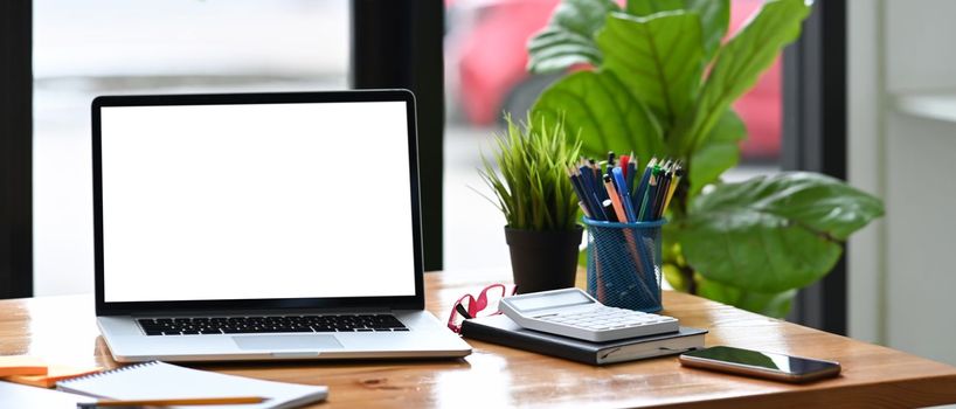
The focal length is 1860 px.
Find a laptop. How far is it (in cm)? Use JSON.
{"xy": [261, 227], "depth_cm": 196.1}
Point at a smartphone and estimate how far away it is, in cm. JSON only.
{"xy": [761, 364], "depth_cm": 175.8}
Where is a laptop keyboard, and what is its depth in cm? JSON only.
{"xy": [270, 324], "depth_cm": 189.4}
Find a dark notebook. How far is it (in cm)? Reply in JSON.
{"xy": [581, 347], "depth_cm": 179.7}
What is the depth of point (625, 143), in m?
2.566
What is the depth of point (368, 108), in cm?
198.0
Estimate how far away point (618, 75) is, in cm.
259.1
